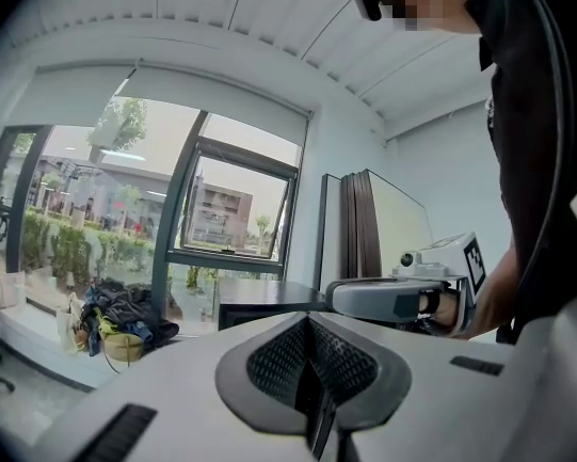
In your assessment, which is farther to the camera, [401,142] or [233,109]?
[401,142]

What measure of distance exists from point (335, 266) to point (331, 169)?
2.537ft

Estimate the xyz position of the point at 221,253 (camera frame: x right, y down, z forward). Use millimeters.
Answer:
(-505, 164, 1172)

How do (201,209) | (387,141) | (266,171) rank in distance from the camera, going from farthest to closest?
(387,141)
(266,171)
(201,209)

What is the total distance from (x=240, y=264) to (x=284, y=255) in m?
0.357

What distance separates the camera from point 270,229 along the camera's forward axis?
4.499 ft

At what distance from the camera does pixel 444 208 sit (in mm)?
1049

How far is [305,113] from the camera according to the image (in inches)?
55.83

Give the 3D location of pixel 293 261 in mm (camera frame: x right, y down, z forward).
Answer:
(38, 232, 1189)

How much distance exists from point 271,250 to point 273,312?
96.0 centimetres

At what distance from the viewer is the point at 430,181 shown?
1.190 metres

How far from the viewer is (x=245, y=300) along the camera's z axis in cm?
41.6

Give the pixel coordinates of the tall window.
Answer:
(231,213)

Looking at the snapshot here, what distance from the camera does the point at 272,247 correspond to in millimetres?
1360

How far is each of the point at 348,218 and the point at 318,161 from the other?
1.717ft

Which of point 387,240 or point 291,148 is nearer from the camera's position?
point 387,240

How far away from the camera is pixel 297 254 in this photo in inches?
45.99

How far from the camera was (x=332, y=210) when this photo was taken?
1.083 metres
